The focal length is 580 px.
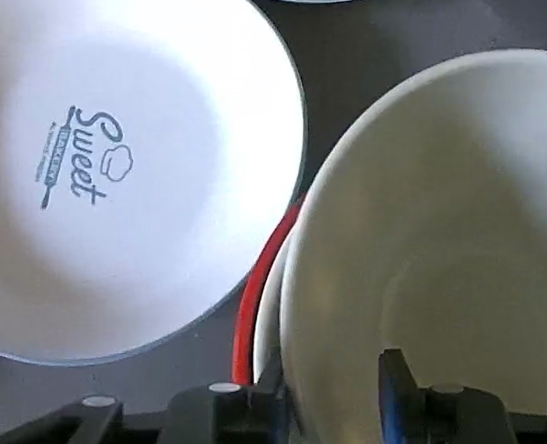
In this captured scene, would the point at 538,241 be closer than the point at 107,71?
Yes

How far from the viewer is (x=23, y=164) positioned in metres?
0.271

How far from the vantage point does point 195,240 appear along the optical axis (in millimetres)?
261

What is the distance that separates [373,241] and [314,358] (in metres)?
0.044

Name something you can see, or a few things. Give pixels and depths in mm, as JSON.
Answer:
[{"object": "red-rimmed bowl", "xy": [253, 322], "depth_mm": 175}, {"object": "large white bowl", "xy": [524, 244], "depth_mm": 187}]

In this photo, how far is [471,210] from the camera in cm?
17.8

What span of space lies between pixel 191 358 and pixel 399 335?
112mm

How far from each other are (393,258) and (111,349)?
0.394 ft

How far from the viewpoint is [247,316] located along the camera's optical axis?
17.6 cm

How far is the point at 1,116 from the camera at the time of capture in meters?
0.275

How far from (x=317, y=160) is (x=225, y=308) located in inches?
3.36

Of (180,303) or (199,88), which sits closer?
(180,303)

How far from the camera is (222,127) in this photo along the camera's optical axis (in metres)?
0.276

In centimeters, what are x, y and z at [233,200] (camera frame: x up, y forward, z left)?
(1.0, 26.2, 1.8)

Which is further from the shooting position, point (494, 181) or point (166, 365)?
point (166, 365)

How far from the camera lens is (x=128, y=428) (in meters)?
0.094

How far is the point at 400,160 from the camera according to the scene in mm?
154

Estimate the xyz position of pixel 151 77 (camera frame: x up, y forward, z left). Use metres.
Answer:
(0.073, 0.285, 0.063)
